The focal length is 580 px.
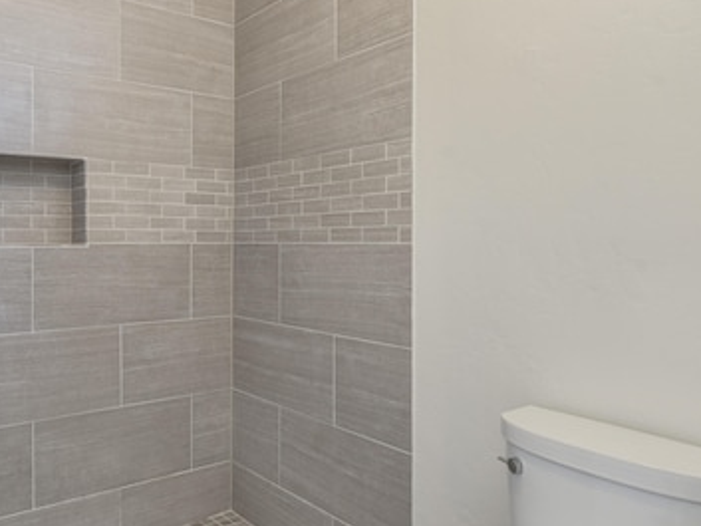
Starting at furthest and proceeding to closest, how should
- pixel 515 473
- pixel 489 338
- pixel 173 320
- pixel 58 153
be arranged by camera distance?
pixel 173 320 > pixel 58 153 > pixel 489 338 > pixel 515 473

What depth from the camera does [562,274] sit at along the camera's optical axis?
4.26ft

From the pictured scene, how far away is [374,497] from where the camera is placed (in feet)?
5.53

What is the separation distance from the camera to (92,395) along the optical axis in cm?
178

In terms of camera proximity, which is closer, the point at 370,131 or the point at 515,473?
the point at 515,473

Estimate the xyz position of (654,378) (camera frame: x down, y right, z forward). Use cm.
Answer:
(21, 53, 118)

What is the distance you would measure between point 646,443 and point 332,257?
0.92 meters

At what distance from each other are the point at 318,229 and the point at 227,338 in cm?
62

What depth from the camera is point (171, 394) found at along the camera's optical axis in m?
1.98

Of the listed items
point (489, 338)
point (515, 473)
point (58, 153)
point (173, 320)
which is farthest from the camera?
point (173, 320)

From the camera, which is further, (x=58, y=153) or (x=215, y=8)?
(x=215, y=8)

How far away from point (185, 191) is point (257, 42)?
588mm

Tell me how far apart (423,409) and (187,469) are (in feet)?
3.20

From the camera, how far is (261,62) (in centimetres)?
201

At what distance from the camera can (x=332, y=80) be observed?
69.4 inches

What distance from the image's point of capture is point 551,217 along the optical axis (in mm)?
1314

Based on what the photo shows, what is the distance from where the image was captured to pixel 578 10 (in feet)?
4.14

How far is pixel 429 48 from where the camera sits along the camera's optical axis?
5.00 feet

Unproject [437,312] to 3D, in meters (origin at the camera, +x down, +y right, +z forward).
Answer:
(0.12, 0.20, 1.52)

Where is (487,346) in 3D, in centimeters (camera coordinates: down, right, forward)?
(19, 30, 143)

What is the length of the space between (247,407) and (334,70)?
3.96 ft

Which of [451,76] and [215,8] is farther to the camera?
[215,8]

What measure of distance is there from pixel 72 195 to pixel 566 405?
5.06 feet
